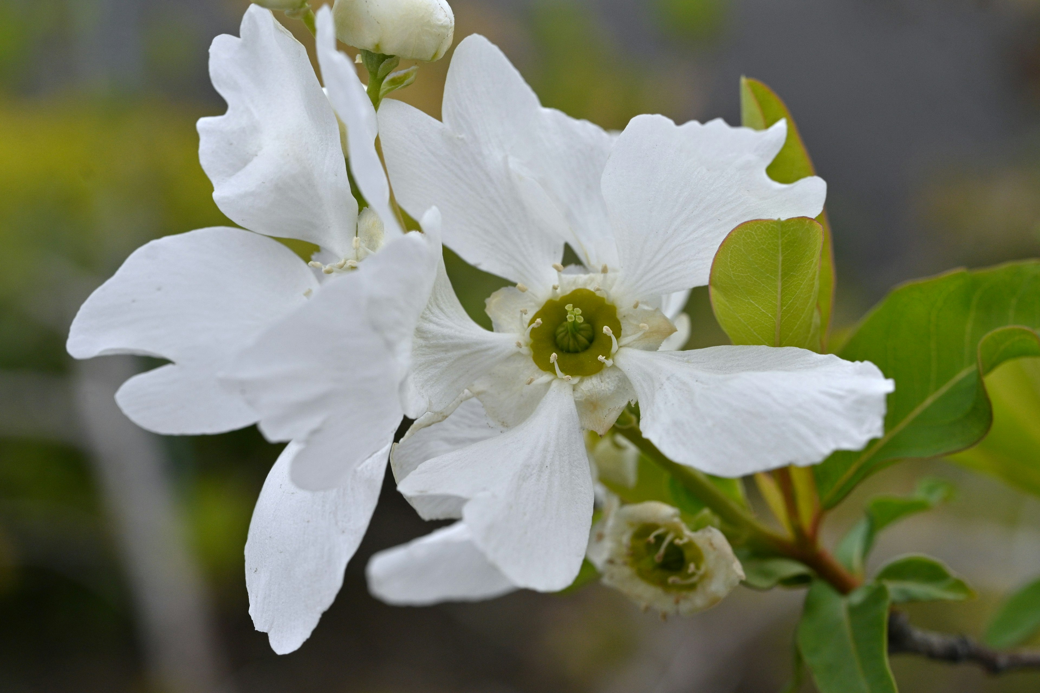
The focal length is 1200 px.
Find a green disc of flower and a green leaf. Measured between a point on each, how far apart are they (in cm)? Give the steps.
Green disc of flower: at (574, 333), depth ≈ 8.9 cm
Green leaf: at (788, 173), depth ≈ 9.5 cm
Gap across the image ≈ 2.2 cm
Depth gap = 9.5 - 8.9 = 0.6 cm
Distance = √(gap across the image² + depth gap²) = √(2.2² + 0.6²) = 2.3 cm
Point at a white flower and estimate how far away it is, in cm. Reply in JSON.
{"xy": [281, 307], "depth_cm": 8.1}
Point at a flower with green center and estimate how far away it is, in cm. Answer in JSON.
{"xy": [616, 290], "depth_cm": 8.9}
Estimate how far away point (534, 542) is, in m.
0.076
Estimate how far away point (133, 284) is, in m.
0.079
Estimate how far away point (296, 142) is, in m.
0.083
